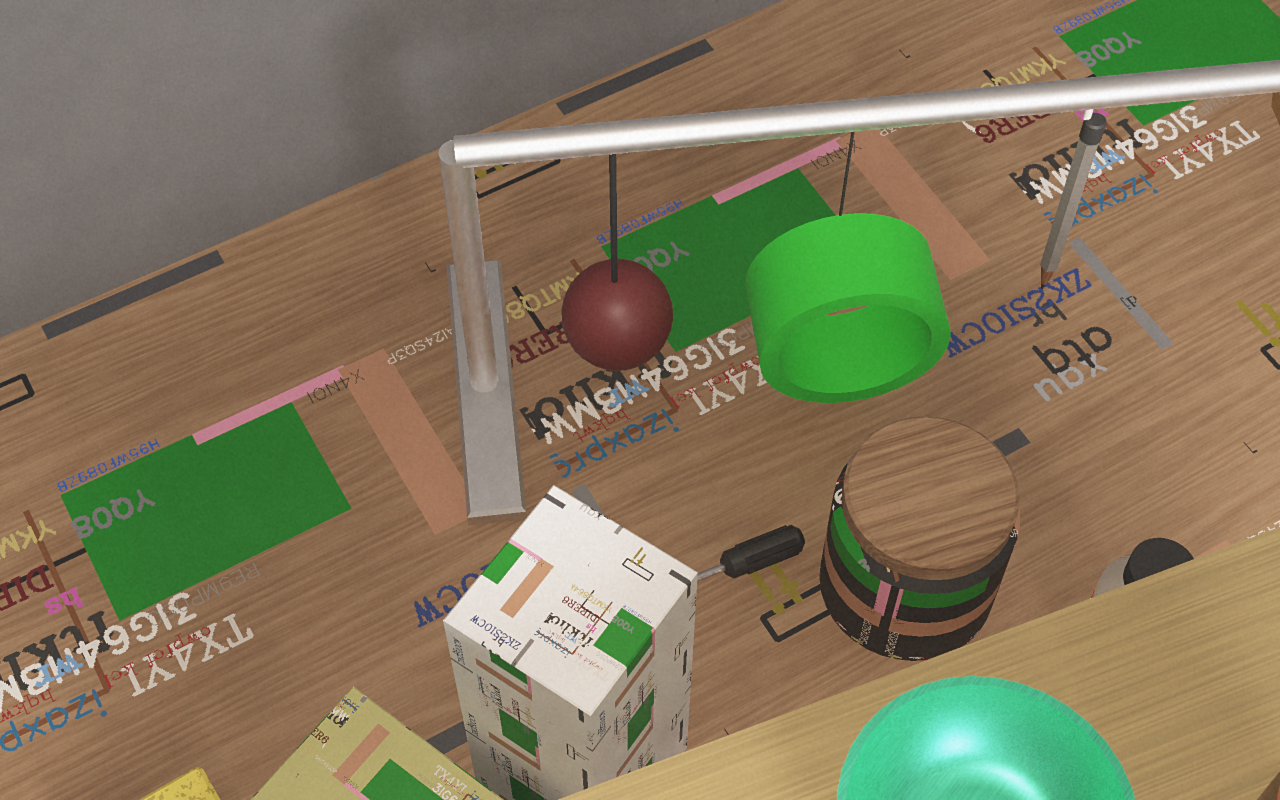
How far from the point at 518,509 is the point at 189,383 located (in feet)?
0.650

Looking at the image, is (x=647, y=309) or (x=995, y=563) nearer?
(x=995, y=563)

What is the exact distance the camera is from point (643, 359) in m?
0.928

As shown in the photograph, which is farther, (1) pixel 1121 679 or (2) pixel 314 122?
(2) pixel 314 122

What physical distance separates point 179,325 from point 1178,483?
0.540 metres

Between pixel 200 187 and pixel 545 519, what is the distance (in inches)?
14.49

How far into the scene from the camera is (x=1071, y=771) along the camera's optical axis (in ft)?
1.956

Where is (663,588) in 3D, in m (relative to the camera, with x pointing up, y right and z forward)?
(-0.073, 0.009, 0.717)

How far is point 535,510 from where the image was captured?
0.735 metres

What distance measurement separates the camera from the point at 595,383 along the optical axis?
990mm

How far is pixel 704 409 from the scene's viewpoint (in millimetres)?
981

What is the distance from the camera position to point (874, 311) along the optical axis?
95.7cm

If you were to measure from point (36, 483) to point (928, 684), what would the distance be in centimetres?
54.3

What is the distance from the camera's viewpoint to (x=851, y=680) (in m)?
0.898

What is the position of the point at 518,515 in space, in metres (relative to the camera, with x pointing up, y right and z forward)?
(-0.059, -0.062, 0.939)

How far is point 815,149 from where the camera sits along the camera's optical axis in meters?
1.077

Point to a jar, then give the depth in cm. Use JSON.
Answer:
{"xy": [919, 537], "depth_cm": 82.8}

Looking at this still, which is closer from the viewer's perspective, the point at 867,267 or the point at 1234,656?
the point at 1234,656
